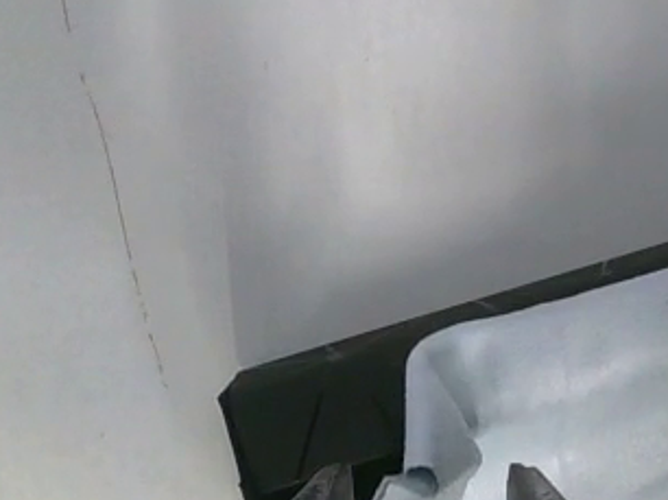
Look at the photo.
Depth estimate for the surface at (230,332), please. Answer in metres.
about 0.189 m
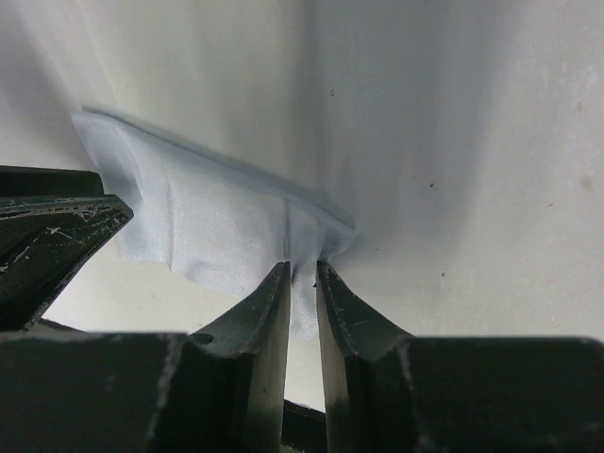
Depth estimate for the surface at (85,174), please. Answer in metres.
about 0.178 m
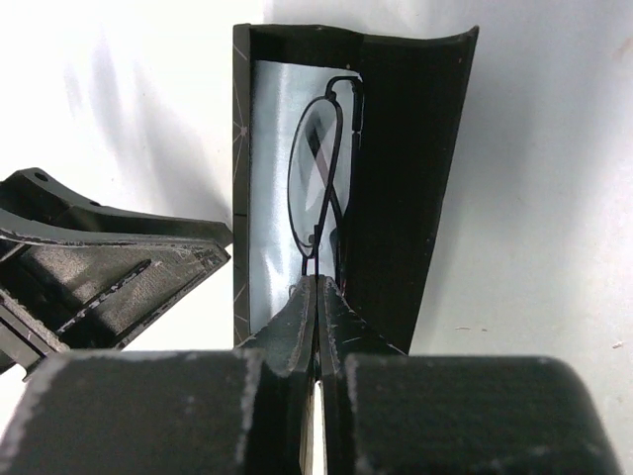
Depth estimate for the surface at (29,208), please. Answer in metres.
about 0.208 m
